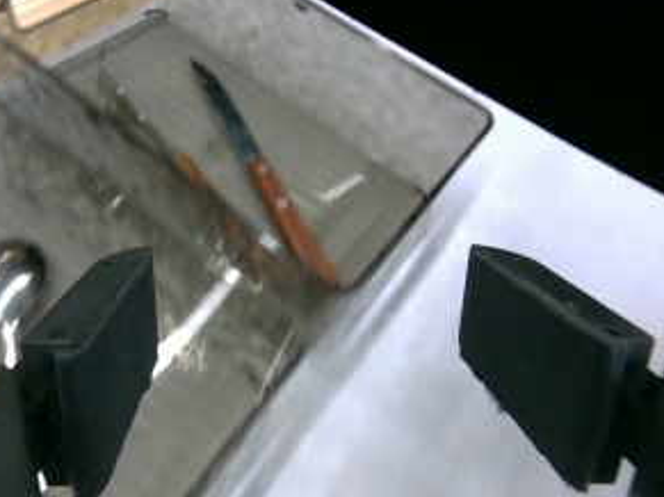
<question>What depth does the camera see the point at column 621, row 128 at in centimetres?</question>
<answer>68.2</answer>
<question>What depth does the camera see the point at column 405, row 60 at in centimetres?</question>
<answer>29.1</answer>
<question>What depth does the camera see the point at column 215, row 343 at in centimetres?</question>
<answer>24.6</answer>
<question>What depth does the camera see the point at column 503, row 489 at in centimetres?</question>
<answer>25.2</answer>
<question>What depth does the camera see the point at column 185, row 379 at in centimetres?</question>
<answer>23.5</answer>
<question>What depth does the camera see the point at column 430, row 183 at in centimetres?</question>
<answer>33.2</answer>
